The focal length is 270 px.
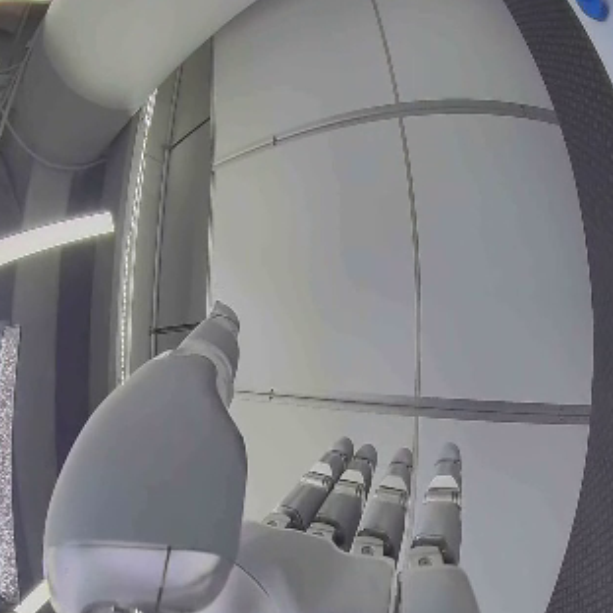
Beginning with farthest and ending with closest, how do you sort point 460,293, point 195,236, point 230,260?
1. point 195,236
2. point 230,260
3. point 460,293

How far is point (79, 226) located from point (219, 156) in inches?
29.69

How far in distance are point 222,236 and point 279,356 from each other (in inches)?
19.53

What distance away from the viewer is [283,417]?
96.0cm

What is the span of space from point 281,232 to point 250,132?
42.1 centimetres

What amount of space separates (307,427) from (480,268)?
2.355 feet

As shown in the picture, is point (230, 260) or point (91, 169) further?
point (91, 169)

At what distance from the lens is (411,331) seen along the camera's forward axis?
32.28 inches

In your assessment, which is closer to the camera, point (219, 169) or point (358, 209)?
point (358, 209)

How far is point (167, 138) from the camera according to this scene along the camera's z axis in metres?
1.517

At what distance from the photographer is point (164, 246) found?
1475mm

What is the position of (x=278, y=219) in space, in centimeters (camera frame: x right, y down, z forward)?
(-10.3, -27.2, 102.4)

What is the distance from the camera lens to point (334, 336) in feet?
3.005

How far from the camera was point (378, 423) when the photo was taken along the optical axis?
828 millimetres

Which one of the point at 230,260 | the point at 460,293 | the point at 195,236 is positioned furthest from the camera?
the point at 195,236

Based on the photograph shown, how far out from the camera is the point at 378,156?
883 millimetres

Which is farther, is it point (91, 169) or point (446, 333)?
point (91, 169)

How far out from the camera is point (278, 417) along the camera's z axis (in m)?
0.968

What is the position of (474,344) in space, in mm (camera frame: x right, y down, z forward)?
(515, 69, 740)

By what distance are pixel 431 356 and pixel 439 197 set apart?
40.0 cm

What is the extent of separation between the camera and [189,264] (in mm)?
1382

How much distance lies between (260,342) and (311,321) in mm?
224

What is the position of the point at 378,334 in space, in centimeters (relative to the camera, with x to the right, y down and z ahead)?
(23.3, 6.8, 86.0)
